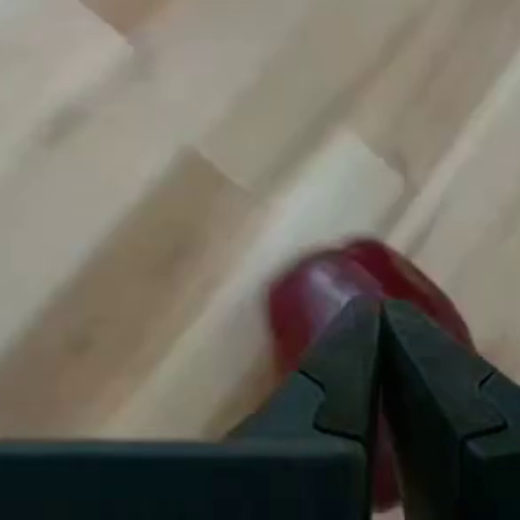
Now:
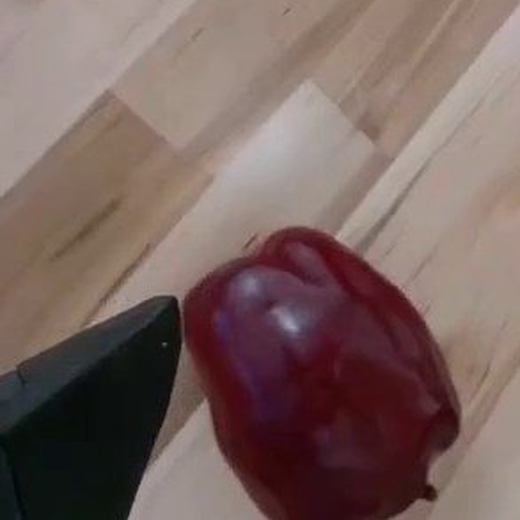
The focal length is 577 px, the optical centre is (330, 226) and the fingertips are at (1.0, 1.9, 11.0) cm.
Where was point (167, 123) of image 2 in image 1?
[233, 167]
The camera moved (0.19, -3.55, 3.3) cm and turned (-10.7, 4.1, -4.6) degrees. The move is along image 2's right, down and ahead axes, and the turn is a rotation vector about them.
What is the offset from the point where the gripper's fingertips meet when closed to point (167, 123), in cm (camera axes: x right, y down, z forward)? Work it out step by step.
Same point in image 1: (233, 167)
Lens distortion: small
Corrected for the turn = (233, 167) rotated by (10.7, -4.1, 4.6) degrees = (195, 43)
Parallax in y = 43 - 123 = -80 px
Pixels from centre = 43 - 226 = -183 px
Depth = (focal length × move down - pixels from centre × move ahead) / parallax = (577 × (-3.55) - (-183) × 3.3) / (-80) = (-2048.35 - (-603.9)) / (-80) = -1444.45 / (-80) = 18.1 cm
Right of the camera = (x - centre x) × depth / focal length = (167 - 330) × 18.1 / 577 = -5.1 cm
Down from the camera = (y - centre y) × depth / focal length = (123 - 226) × 18.1 / 577 = -3.2 cm
Offset = (right, down, depth) - fingertips = (-5.1, -3.2, 18.1) - (1.0, 1.9, 11.0) = (-6.1, -5.1, 7.1) cm
Between the fingers? no
